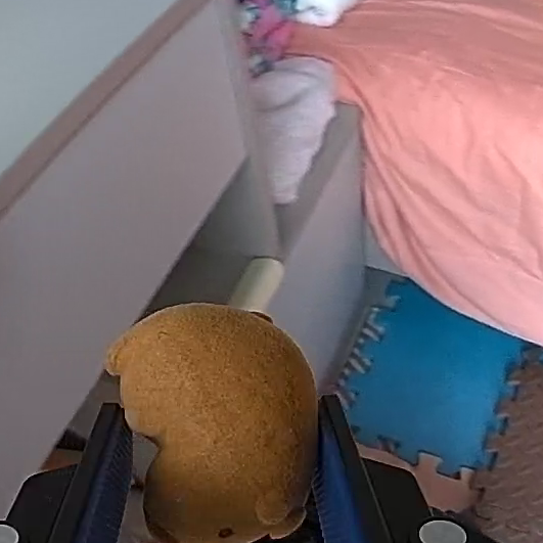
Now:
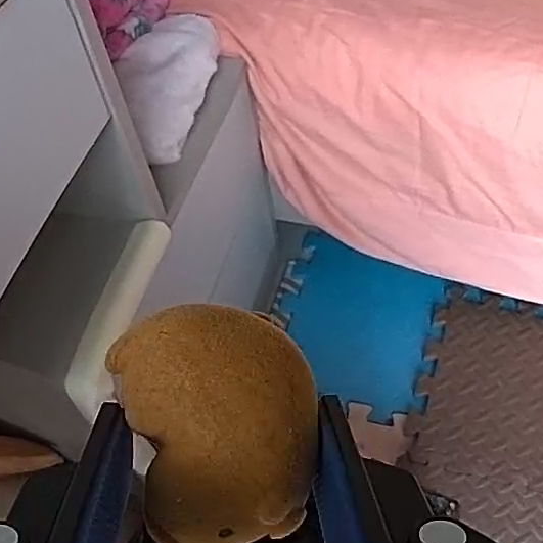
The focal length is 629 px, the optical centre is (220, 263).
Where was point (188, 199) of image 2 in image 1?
[300, 240]
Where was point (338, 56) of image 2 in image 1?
[452, 114]
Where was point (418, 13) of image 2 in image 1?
[531, 80]
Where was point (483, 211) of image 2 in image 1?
out of view
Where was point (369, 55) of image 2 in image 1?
[482, 117]
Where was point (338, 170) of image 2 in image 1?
[438, 225]
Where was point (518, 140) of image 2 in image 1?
out of view
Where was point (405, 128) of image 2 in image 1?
[508, 191]
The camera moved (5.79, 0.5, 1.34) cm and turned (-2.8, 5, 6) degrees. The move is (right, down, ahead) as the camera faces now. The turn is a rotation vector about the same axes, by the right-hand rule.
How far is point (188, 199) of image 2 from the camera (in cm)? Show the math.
In image 1: (300, 240)
Lens distortion: small
With the camera's turn undone = (300, 240) rotated by (2.8, -5, -6) degrees = (241, 204)
Disparity in x = 241 - 188 = 53 px
Pixels from centre = 241 - 220 = 21 px
Depth = (focal length * move right - pixels from centre * move ahead) / disparity = (629 * 5.79 - 21 * 1.34) / 53 = (3641.91 - 28.14) / 53 = 3613.77 / 53 = 68.2 cm
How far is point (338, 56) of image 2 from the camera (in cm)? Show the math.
In image 1: (452, 114)
Lens distortion: too large to triangulate
Depth ≈ 72.4 cm
